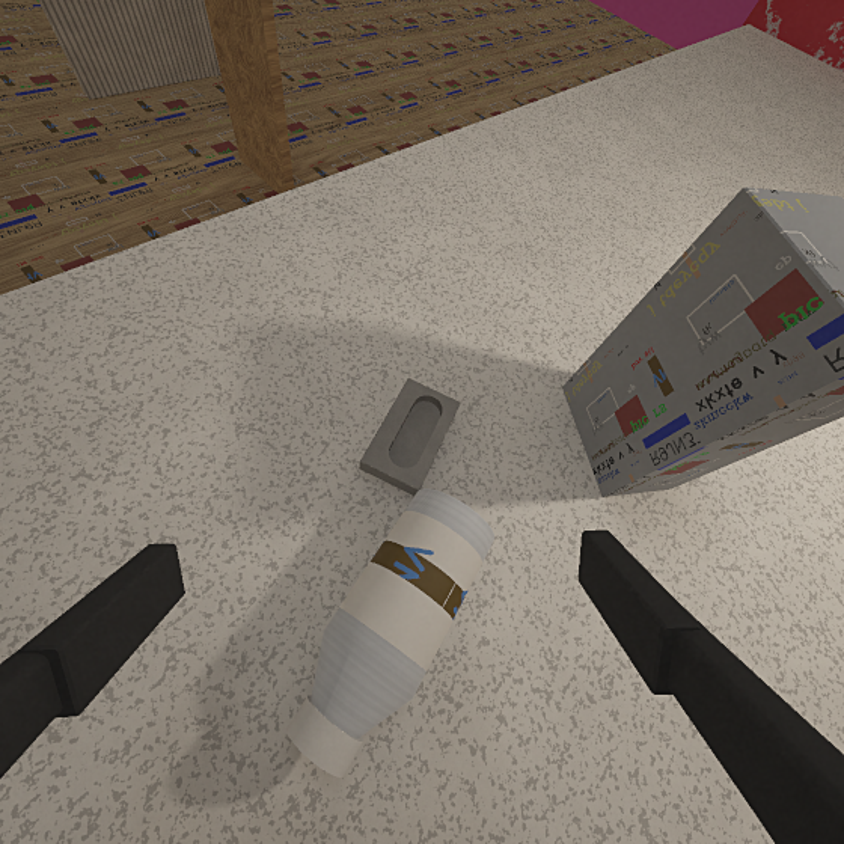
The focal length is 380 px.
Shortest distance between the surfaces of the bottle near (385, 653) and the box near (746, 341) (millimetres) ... 99
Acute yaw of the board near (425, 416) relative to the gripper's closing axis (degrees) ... 64
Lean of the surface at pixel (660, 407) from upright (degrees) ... 0
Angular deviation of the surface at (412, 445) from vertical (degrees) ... 90
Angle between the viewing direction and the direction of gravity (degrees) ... 29
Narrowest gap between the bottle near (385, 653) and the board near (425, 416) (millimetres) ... 6
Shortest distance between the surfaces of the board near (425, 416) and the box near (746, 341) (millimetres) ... 91
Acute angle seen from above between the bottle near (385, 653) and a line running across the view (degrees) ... 58
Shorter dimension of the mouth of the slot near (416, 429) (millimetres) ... 20
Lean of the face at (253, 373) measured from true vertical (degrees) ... 90
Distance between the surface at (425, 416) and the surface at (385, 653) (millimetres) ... 148
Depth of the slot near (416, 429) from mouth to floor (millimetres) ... 8
